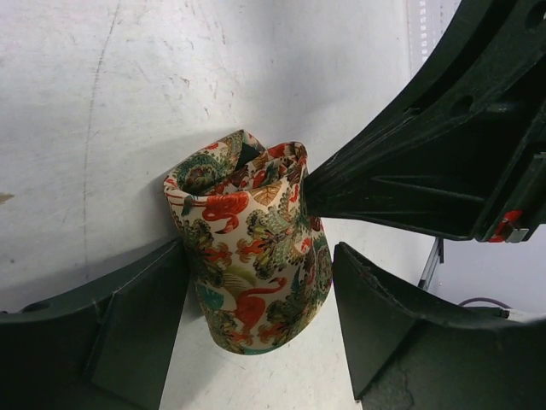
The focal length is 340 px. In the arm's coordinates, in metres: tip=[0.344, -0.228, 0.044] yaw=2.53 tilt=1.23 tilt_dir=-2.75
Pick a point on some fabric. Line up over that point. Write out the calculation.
Fabric: at (258, 254)
Where the gripper would land: (260, 247)
Gap right in the picture ≈ -0.020 m
Gap up in the picture ≈ -0.001 m
Picture right, in the arm's axes = (cos(yaw), sin(yaw)) = (cos(2.53), sin(2.53)) = (-0.819, 0.574)
Picture up, in the arm's axes = (-sin(yaw), cos(yaw)) = (-0.574, -0.819)
Move = gap right · picture right + gap up · picture up = -0.020 · (-0.819, 0.574) + (-0.001) · (-0.574, -0.819) = (0.017, -0.011) m
Goal = tip + move = (0.344, -0.228) + (0.017, -0.011) = (0.361, -0.239) m
Distance to move = √(0.017² + (-0.011)²) = 0.02025 m
Already lined up (within 0.02 m)? 0.02025 ≥ 0.02, so no
